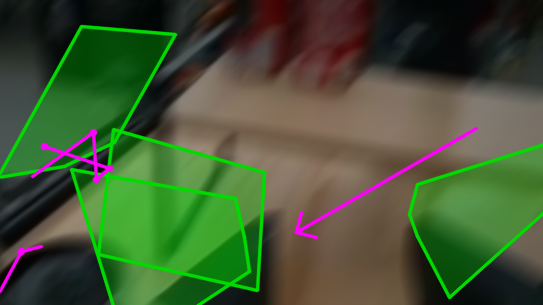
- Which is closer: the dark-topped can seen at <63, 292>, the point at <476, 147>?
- the dark-topped can seen at <63, 292>
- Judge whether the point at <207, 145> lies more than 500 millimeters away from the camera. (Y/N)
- Y
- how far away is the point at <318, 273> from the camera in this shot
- 488 millimeters
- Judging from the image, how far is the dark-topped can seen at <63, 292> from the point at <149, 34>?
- 2928 millimeters
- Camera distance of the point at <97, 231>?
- 524 millimeters
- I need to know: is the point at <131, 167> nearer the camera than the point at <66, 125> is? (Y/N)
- Y
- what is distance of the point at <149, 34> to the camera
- 3005 millimeters
